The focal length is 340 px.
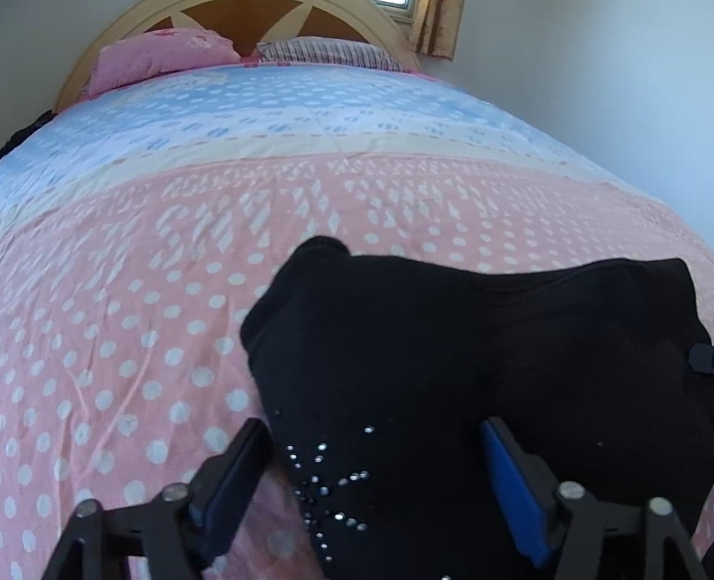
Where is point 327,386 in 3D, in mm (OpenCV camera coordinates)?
(-10, 31, 106)

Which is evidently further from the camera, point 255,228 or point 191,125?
point 191,125

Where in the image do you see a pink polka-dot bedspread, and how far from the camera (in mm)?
(104,344), 135 mm

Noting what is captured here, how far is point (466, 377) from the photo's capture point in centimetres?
11.6

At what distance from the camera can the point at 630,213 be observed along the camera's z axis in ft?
1.299

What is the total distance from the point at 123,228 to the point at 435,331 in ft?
0.748

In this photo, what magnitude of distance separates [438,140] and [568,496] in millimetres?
454

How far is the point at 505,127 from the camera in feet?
2.129

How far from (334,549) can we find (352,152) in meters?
0.344

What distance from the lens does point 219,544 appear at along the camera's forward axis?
0.059 metres

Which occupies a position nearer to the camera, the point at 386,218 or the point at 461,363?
the point at 461,363

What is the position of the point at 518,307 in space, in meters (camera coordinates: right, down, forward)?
(0.082, 0.007, 0.159)

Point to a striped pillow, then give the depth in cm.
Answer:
(325,52), 118.7 cm

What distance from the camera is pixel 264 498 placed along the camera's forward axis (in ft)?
0.315

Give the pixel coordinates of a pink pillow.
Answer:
(158, 56)

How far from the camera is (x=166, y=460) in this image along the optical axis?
100 millimetres

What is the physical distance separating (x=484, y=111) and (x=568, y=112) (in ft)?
3.668

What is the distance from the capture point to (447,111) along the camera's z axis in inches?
25.00

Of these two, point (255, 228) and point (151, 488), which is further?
point (255, 228)

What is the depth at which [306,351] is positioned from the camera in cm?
11.6
